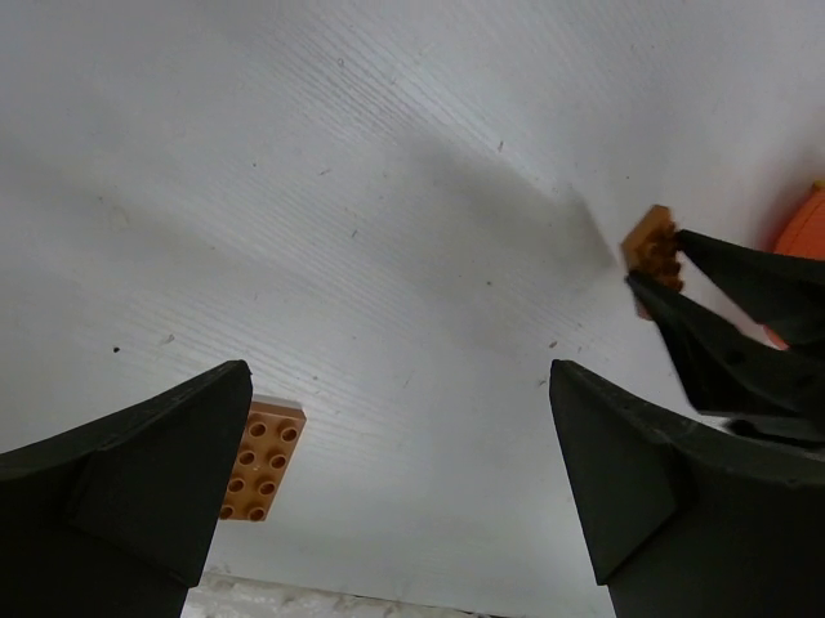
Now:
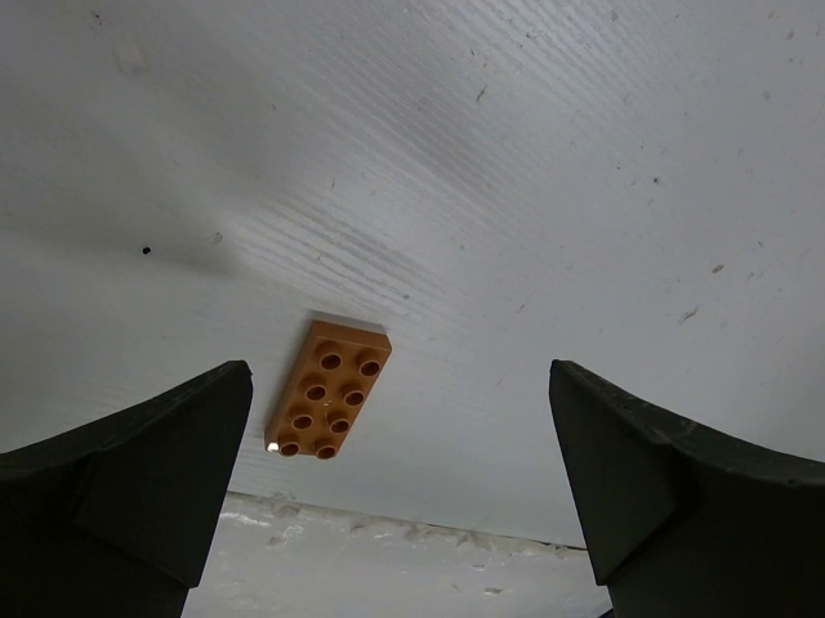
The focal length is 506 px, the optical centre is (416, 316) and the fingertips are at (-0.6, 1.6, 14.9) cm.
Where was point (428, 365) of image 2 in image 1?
[337, 434]
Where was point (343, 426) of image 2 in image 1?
[270, 488]
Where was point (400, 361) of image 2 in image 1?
[314, 431]
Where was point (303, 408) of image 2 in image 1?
[236, 474]
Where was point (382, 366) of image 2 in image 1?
[299, 434]
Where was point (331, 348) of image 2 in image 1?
[258, 419]
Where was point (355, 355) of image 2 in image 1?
[277, 425]
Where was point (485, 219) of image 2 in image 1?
[369, 316]
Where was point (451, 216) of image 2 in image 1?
[344, 316]
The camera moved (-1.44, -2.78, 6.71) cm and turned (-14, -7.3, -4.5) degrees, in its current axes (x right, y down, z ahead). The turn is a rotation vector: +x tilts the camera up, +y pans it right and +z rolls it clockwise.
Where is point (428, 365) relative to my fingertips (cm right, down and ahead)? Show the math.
Same point in image 1: (337, 434)
Lens distortion: small
Without the rotation = (337, 434) rotated by (14, 7.3, 4.5) degrees = (400, 304)
Shift in y = 304 - 365 = -61 px
Pixels from centre = 304 - 316 = -12 px
Depth = (focal length × move down - pixels from centre × move ahead) / shift = (506 × (-2.78) - (-12) × 6.71) / (-61) = (-1406.68 - (-80.52)) / (-61) = -1326.16 / (-61) = 21.7 cm
Right of the camera = (x - centre x) × depth / focal length = (428 - 416) × 21.7 / 506 = 0.5 cm
Down from the camera = (y - centre y) × depth / focal length = (365 - 316) × 21.7 / 506 = 2.1 cm
Offset = (right, down, depth) - fingertips = (0.5, 2.1, 21.7) - (-0.6, 1.6, 14.9) = (1.1, 0.5, 6.8) cm
Is that point where the fingertips would close? no
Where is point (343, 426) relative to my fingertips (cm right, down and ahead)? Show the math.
Same point in image 1: (270, 488)
Lens distortion: small
Without the rotation = (270, 488) rotated by (14, 7.3, 4.5) degrees = (336, 347)
Shift in y = 347 - 426 = -79 px
Pixels from centre = 347 - 316 = 31 px
Depth = (focal length × move down - pixels from centre × move ahead) / shift = (506 × (-2.78) - 31 × 6.71) / (-79) = (-1406.68 - 208.01) / (-79) = -1614.69 / (-79) = 20.4 cm
Right of the camera = (x - centre x) × depth / focal length = (343 - 416) × 20.4 / 506 = -2.9 cm
Down from the camera = (y - centre y) × depth / focal length = (426 - 316) × 20.4 / 506 = 4.4 cm
Offset = (right, down, depth) - fingertips = (-2.9, 4.4, 20.4) - (-0.6, 1.6, 14.9) = (-2.3, 2.8, 5.5) cm
Is that point where the fingertips would close? no
